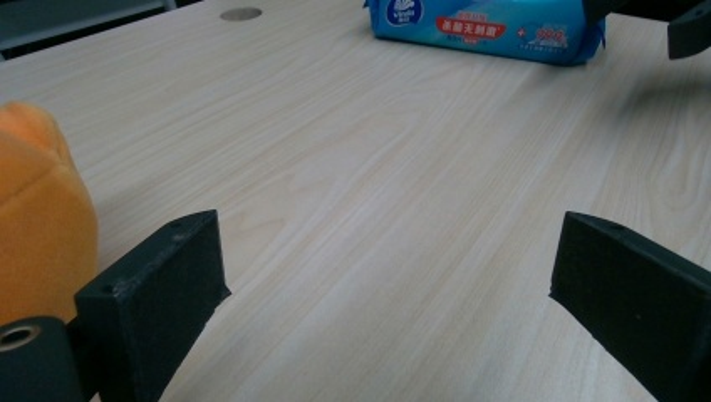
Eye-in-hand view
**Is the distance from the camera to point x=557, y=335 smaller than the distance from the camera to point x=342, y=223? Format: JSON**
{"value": true}

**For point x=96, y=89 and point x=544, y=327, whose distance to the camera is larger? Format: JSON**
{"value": "point x=96, y=89"}

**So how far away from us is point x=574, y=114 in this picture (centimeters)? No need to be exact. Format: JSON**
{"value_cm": 26}

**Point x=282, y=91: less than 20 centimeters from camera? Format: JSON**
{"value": false}

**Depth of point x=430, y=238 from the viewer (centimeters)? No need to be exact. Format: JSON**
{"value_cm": 19}

